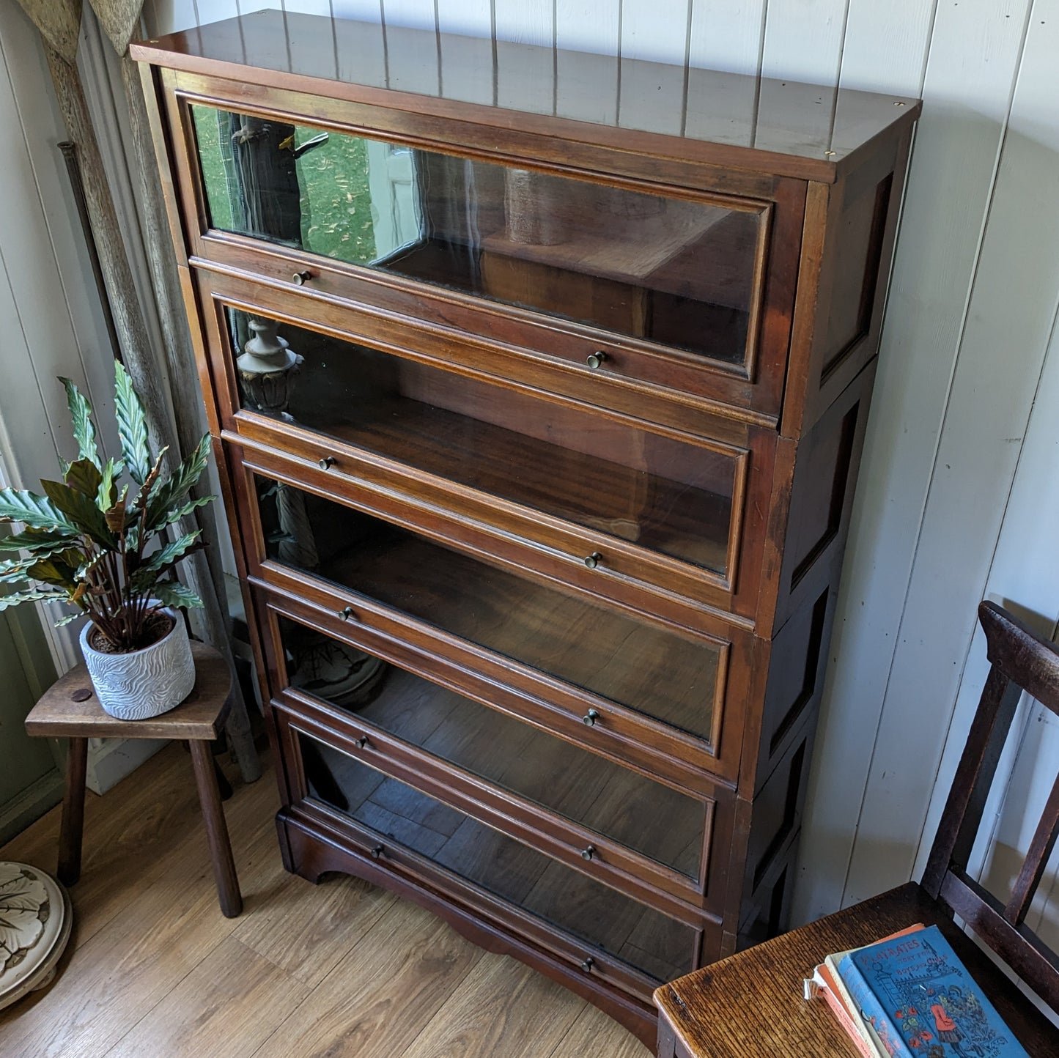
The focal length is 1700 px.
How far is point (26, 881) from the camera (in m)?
2.819
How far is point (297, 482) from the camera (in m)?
2.375
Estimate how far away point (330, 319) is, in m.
2.180
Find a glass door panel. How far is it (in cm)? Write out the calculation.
Location: (492, 228)
Endpoints: (199, 160), (754, 291)
Size in the image = √((754 − 199)² + (291 − 160)²) = 570 px
Physical size ≈ 67.7 cm
Depth = focal length × physical size / size in the image = 1700 × 67.7 / 570 = 201.9 cm
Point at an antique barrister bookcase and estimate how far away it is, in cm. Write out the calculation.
Location: (534, 464)
Endpoints: (459, 42), (645, 1034)
Size in the image = √((645 − 459)² + (1034 − 42)²) = 1009 px
Physical size ≈ 128.5 cm
Depth = focal length × physical size / size in the image = 1700 × 128.5 / 1009 = 216.5 cm
